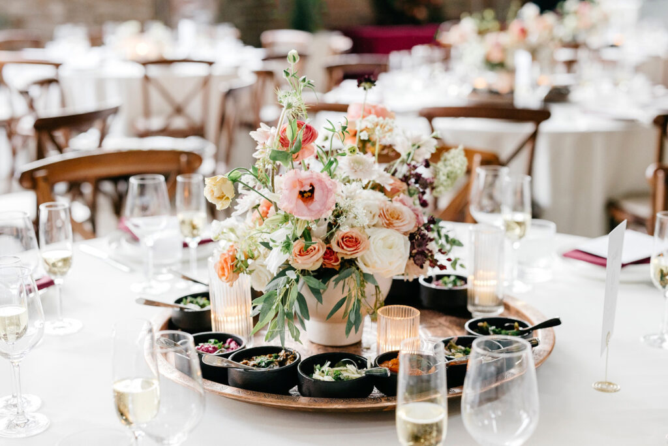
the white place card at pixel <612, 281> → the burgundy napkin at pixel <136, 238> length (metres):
0.98
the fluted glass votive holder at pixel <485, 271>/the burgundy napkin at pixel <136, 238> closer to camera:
fluted glass votive holder
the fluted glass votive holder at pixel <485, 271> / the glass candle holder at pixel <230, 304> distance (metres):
0.41
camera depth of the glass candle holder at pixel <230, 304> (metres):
1.71
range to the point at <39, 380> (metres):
1.61
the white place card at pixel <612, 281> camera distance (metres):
1.56
